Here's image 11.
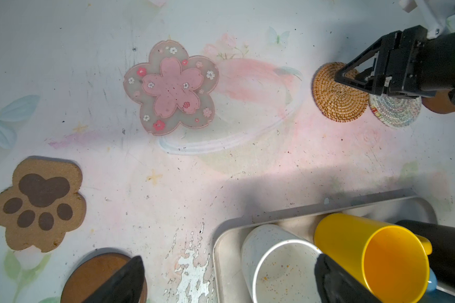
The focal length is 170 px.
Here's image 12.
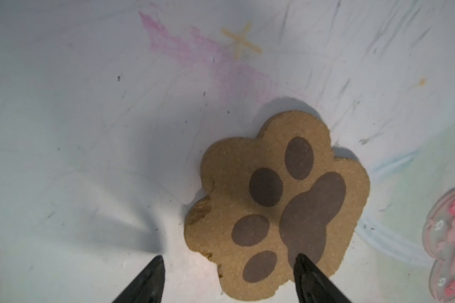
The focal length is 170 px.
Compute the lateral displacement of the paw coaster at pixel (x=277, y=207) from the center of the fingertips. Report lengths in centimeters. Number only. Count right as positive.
3.0
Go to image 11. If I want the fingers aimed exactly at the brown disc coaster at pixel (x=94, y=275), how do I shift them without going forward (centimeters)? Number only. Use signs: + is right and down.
(-19.2, 16.3)
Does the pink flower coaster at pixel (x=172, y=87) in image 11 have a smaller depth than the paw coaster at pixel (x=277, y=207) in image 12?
no
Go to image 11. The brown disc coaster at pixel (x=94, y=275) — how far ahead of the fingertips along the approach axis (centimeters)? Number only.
8.7
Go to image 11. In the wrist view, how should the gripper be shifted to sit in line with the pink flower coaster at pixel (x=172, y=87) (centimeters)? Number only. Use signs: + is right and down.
(-9.7, -5.1)
